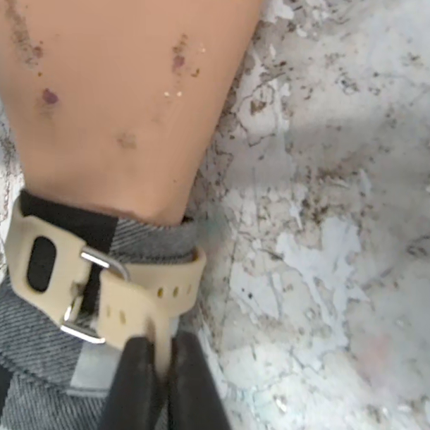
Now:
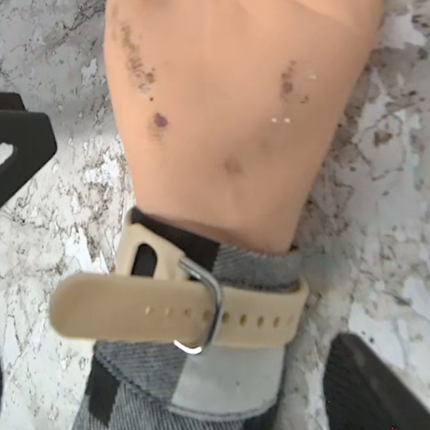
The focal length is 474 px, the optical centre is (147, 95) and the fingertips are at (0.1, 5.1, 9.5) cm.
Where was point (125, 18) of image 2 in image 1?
out of view
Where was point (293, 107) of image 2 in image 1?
[185, 80]
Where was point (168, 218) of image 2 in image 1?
[61, 199]
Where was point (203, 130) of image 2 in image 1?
[96, 105]
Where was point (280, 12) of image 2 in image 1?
out of view
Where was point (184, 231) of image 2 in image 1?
[79, 211]
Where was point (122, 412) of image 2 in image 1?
[16, 404]
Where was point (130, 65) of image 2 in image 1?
[16, 39]
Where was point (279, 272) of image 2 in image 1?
[175, 242]
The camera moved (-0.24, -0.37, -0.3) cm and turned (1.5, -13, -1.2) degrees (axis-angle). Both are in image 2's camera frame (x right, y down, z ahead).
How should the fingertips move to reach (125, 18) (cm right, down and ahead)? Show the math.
Same point in image 1: out of view, so can't triangulate
Estimated depth: about 15.5 cm
Right of the camera = (x - centre x) * depth / focal length = (125 - 147) * 15.5 / 474 = -0.7 cm
Down from the camera = (y - centre y) * depth / focal length = (18 - 95) * 15.5 / 474 = -2.5 cm
Offset = (right, down, depth) - fingertips = (-0.7, -2.5, 15.5) - (0.1, 5.1, 9.5) = (-0.8, -7.6, 6.0) cm
Between the fingers? no
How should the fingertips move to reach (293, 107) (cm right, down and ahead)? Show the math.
Same point in image 1: (185, 80)
Lens distortion: small, but non-square pixels can throw off triangulation
Estimated depth: about 13.2 cm
Right of the camera = (x - centre x) * depth / focal length = (293 - 147) * 13.2 / 474 = 4.1 cm
Down from the camera = (y - centre y) * depth / focal length = (107 - 95) * 13.2 / 474 = 0.3 cm
Offset = (right, down, depth) - fingertips = (4.1, 0.3, 13.2) - (0.1, 5.1, 9.5) = (4.0, -4.8, 3.7) cm
Between the fingers? no
